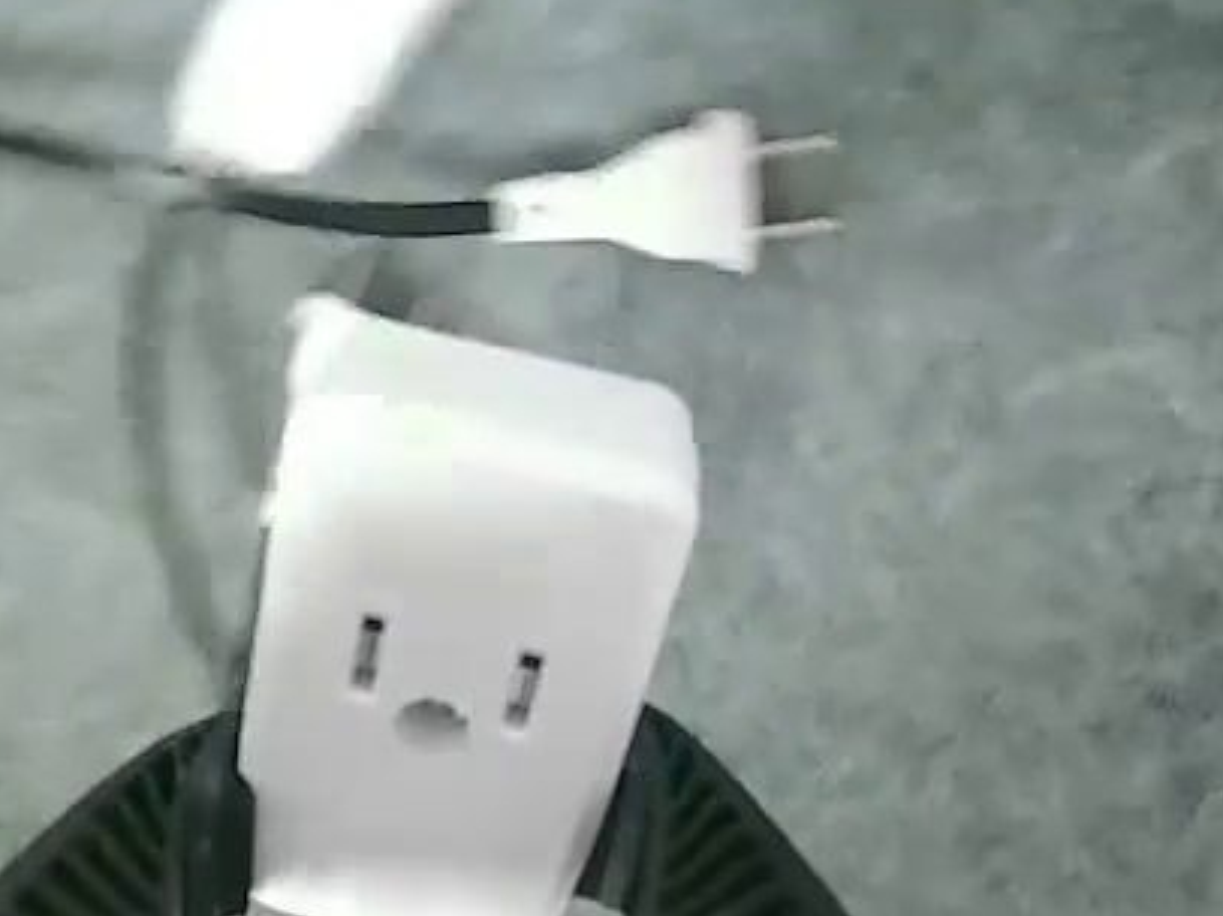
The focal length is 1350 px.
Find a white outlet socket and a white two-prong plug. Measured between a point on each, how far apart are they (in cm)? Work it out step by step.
White outlet socket: at (453, 661), depth ≈ 11.2 cm
White two-prong plug: at (664, 194), depth ≈ 21.2 cm
Offset in the image plane ≈ 7.1 cm
Depth offset = 21.2 - 11.2 = 10.0 cm
Straight-line distance = sqrt(offset in the image plane^2 + depth offset^2) = sqrt(7.1^2 + 10.0^2) = 12.3 cm
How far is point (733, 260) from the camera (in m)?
0.22
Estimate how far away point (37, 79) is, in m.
0.22
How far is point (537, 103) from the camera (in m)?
0.22
